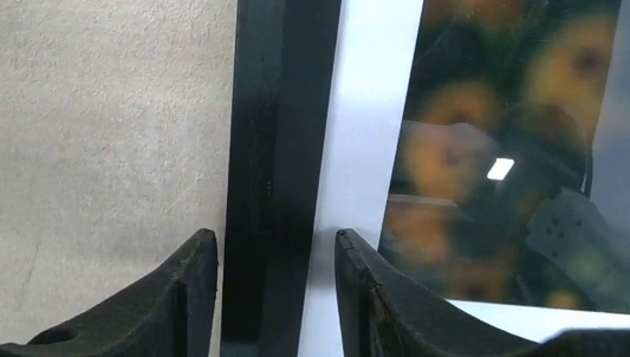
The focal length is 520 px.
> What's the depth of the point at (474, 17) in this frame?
Roughly 13 centimetres.
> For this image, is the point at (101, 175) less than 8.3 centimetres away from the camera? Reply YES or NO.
NO
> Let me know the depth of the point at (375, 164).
It's 15 centimetres away.
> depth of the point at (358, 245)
The point at (358, 245) sits about 13 centimetres away.
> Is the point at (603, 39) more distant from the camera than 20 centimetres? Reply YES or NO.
NO
